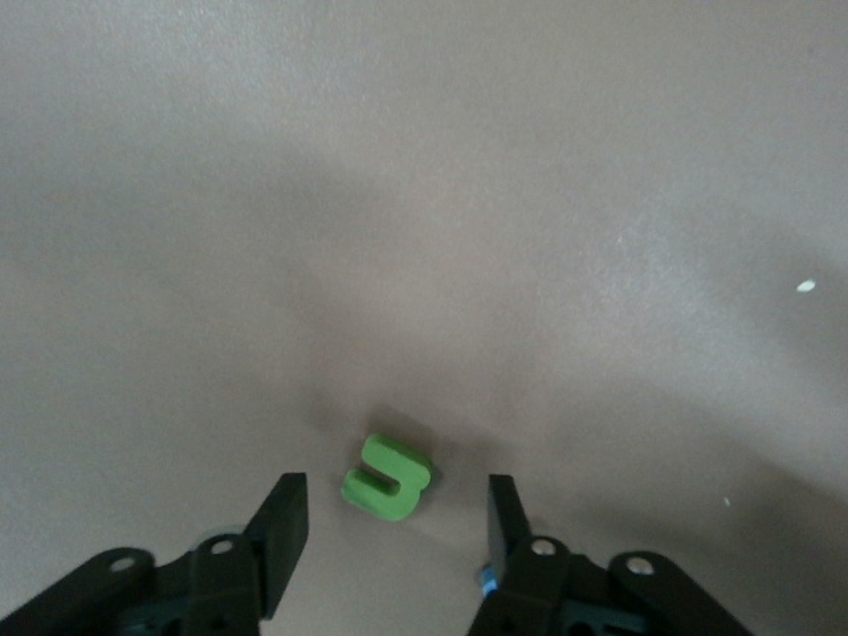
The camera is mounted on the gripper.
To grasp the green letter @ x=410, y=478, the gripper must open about 23 mm.
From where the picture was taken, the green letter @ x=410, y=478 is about 160 mm away.
